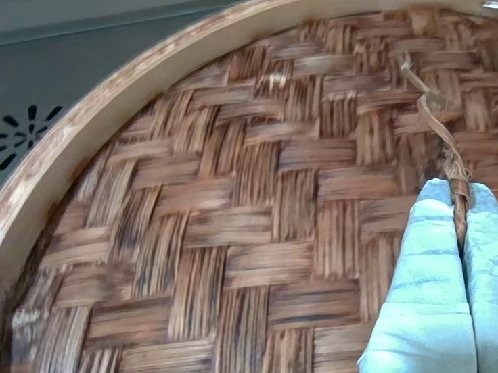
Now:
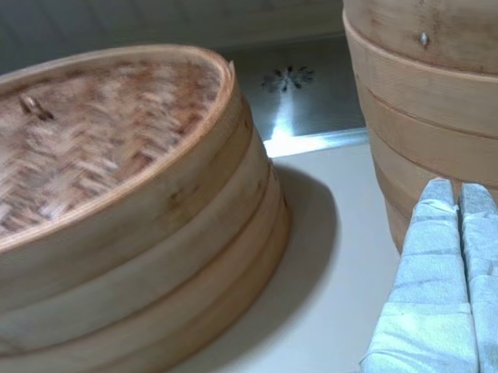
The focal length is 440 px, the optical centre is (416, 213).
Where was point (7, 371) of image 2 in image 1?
out of view
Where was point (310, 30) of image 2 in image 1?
[44, 30]
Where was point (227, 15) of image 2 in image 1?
out of view
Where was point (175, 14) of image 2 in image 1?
out of view
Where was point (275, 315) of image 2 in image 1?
out of view
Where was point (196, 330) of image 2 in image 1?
out of view
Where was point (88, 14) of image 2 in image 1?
out of view
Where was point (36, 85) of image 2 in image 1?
out of view
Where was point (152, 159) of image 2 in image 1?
out of view
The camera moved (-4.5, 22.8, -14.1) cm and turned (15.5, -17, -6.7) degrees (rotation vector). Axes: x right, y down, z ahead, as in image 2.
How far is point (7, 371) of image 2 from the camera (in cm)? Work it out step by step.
Match in image 1: out of view, so can't triangulate
Depth by eye ≈ 29.2 cm
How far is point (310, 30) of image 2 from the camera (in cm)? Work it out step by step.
Match in image 1: (44, 30)
Lens distortion: small
With the camera's turn undone = (44, 30) rotated by (-15.5, 17, 6.7) degrees = (255, 151)
Shift in y = 151 − 30 = 121 px
Pixels from centre = 151 − 213 = -62 px
Depth = (focal length × move down − pixels from centre × move ahead) ÷ shift = (440 × 22.8 − (-62) × (-14.1)) ÷ 121 = (10032 − 874.2) ÷ 121 = 9157.8 ÷ 121 = 75.7 cm
